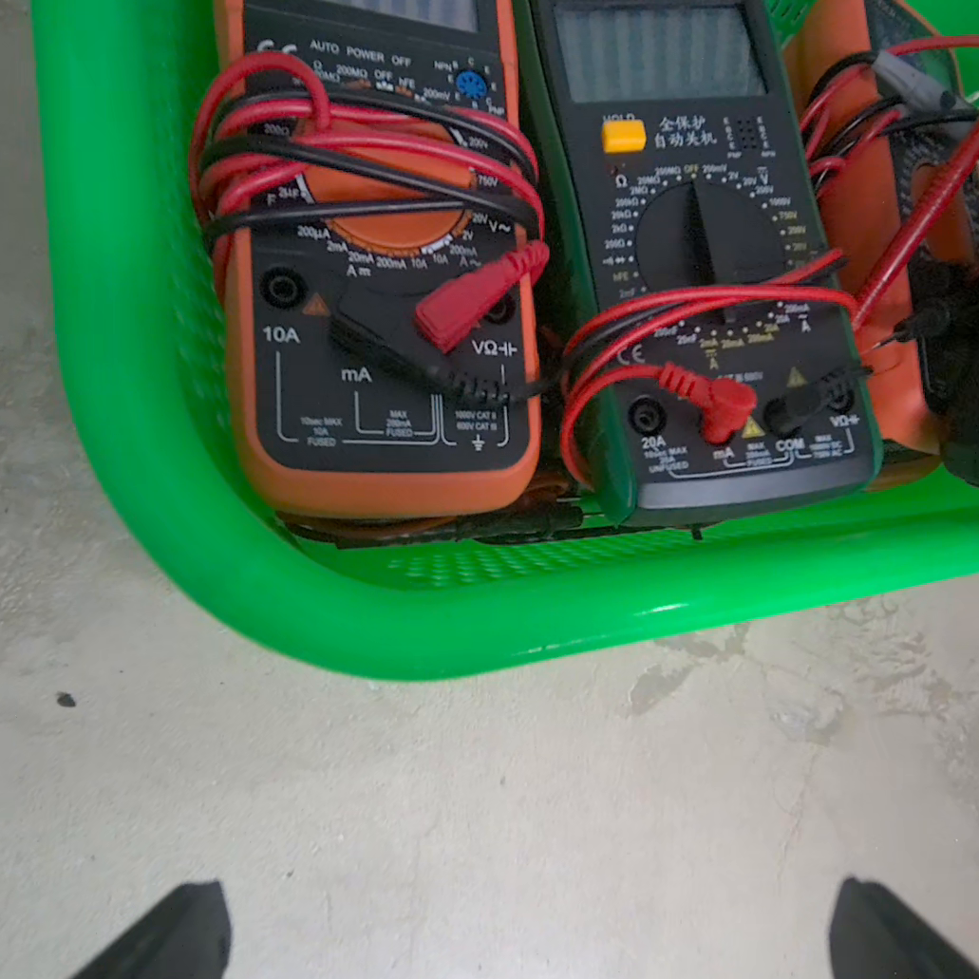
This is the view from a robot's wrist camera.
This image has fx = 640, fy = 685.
On the image's horizontal axis, does the basket at column 413, row 611 fall left or right of the black multimeter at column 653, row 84?
Left.
If the camera-carrying gripper advances 10 centimeters, do the fingertips stop short of the point even with the basket at column 413, row 611? (Y/N)
N.
Vertically in the frame, which direction is the black multimeter from the basket at column 413, row 611: down or up?
Up.
